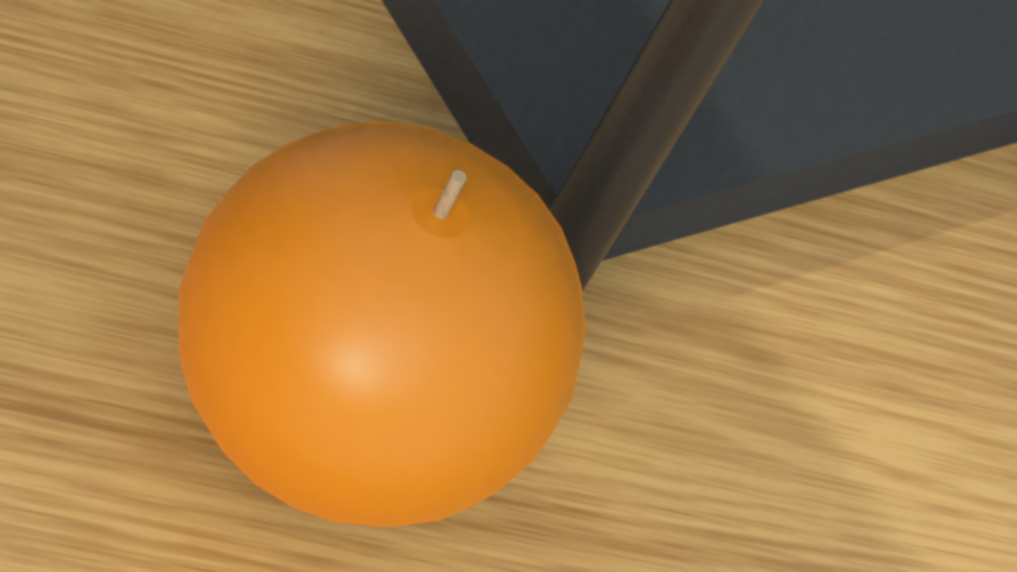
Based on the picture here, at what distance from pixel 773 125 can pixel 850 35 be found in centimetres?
4.0

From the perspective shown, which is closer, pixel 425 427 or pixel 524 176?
pixel 425 427

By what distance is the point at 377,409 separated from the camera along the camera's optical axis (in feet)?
1.293

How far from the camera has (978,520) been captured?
49.3 cm

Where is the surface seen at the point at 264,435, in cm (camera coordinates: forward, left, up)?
(40.2, 4.1, -2.5)

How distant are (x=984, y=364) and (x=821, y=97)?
0.068 m

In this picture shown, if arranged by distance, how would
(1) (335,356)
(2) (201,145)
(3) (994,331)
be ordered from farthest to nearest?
(3) (994,331) → (2) (201,145) → (1) (335,356)

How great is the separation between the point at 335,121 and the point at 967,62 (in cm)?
15.3

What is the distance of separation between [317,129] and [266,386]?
0.108 metres

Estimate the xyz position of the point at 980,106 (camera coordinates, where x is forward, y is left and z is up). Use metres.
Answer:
(0.545, -0.108, 0.041)

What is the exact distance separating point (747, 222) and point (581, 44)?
5.3 centimetres

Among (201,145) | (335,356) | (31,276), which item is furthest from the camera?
(201,145)

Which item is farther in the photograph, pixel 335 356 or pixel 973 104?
pixel 973 104

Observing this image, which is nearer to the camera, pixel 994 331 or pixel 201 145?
pixel 201 145

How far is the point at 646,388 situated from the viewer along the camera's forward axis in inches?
19.04

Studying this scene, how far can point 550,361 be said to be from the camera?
1.338 feet

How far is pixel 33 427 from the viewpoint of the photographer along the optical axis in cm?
43.0

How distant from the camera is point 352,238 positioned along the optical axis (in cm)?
39.6

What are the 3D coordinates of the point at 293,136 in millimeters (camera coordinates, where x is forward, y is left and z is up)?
(491, 44, 31)

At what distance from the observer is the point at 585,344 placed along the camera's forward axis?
1.591ft

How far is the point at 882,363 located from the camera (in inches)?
20.07

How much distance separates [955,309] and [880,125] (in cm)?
4.4

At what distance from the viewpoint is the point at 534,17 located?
512mm
